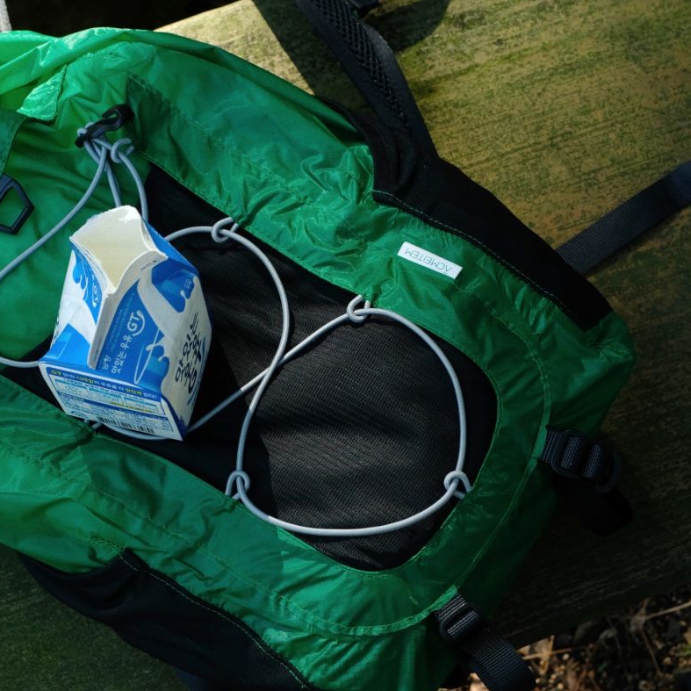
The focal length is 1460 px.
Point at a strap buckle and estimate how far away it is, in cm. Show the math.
Location: (582, 459)
Edges: (546, 443), (617, 476)
Span in pixels = √((617 − 546)² + (476 − 443)²) = 78 px
Real span ≈ 3.6 cm
Depth = focal length × real span / span in pixels = 1460 × 3.6 / 78 = 67.4 cm
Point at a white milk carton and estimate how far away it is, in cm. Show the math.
Location: (128, 328)
Edges: (120, 206), (135, 434)
Span in pixels = √((135 − 120)² + (434 − 206)²) = 228 px
Real span ≈ 10.3 cm
Depth = focal length × real span / span in pixels = 1460 × 10.3 / 228 = 66.0 cm
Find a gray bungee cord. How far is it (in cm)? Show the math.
Location: (257, 382)
Edges: (60, 223), (462, 496)
Span in pixels = √((462 − 60)² + (496 − 223)²) = 486 px
Real span ≈ 23.4 cm
Depth = focal length × real span / span in pixels = 1460 × 23.4 / 486 = 70.3 cm
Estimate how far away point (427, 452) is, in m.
0.681
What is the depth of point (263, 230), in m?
0.713
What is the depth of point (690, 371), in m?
0.782
